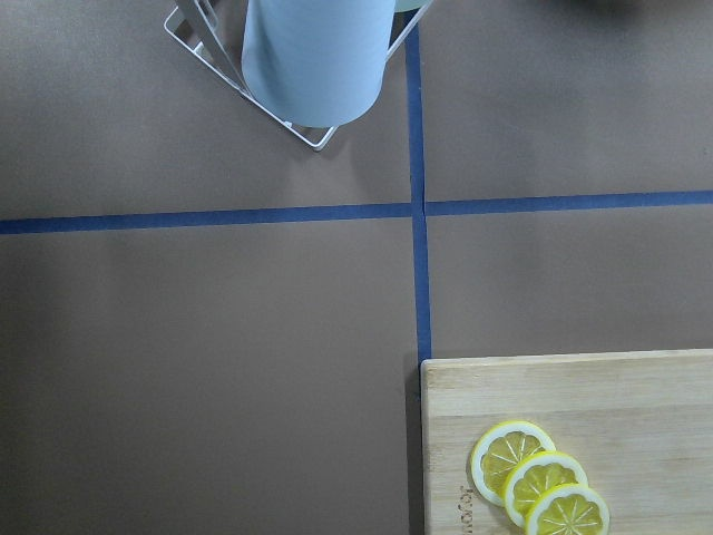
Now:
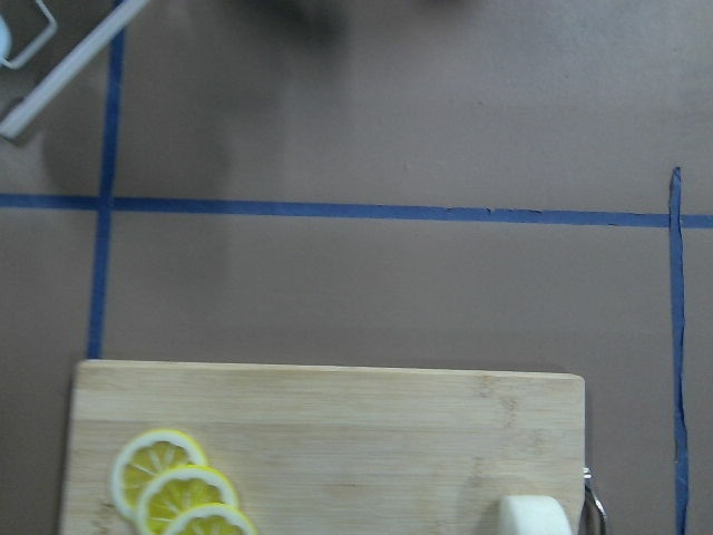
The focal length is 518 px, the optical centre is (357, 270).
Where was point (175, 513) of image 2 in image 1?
[538, 494]
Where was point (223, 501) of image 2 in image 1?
[578, 481]
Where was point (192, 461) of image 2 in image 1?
[542, 448]
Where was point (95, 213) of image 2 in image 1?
[409, 219]
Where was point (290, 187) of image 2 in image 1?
[595, 178]
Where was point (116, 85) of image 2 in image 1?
[416, 88]
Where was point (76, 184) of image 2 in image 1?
[390, 192]
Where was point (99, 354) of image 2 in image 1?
[432, 354]
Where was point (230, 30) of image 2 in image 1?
[522, 21]
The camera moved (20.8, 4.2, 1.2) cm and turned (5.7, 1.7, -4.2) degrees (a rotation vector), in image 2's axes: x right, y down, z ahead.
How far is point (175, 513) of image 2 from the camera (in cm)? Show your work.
Match in image 1: (538, 494)
Lens distortion: small
Without the rotation = (538, 494) rotated by (-5.7, -1.7, 4.2) degrees = (510, 568)
Parallax in x = 510 - 175 = 335 px
Pixels from centre = 510 - 357 = 153 px
Depth = (focal length * move right - pixels from centre * move ahead) / parallax = (518 * 20.8 - 153 * 1.2) / 335 = (10774.4 - 183.6) / 335 = 10590.8 / 335 = 31.6 cm
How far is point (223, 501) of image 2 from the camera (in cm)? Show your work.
Match in image 1: (578, 481)
Lens distortion: small
Without the rotation = (578, 481) rotated by (-5.7, -1.7, 4.2) degrees = (552, 557)
Parallax in x = 552 - 223 = 329 px
Pixels from centre = 552 - 357 = 195 px
Depth = (focal length * move right - pixels from centre * move ahead) / parallax = (518 * 20.8 - 195 * 1.2) / 329 = (10774.4 - 234) / 329 = 10540.4 / 329 = 32.0 cm
